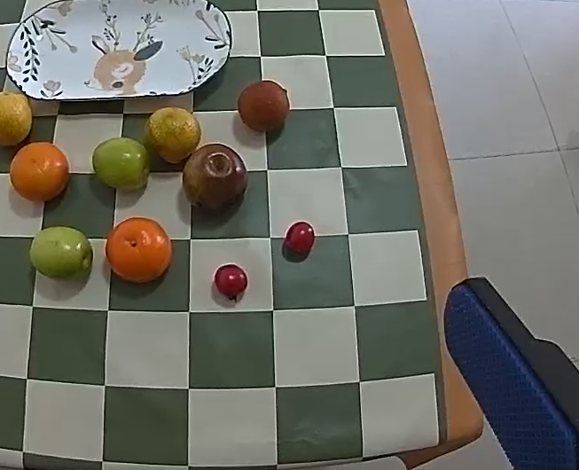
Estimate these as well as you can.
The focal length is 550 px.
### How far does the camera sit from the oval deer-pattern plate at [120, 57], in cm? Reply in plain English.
The depth of the oval deer-pattern plate at [120, 57] is 61.0 cm.

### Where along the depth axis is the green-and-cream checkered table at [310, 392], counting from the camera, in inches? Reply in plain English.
Seen from the camera, the green-and-cream checkered table at [310, 392] lies at a depth of 20.0 in.

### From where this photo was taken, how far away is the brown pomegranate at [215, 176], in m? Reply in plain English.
The brown pomegranate at [215, 176] has a depth from the camera of 0.515 m.

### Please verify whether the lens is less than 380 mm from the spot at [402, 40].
nope

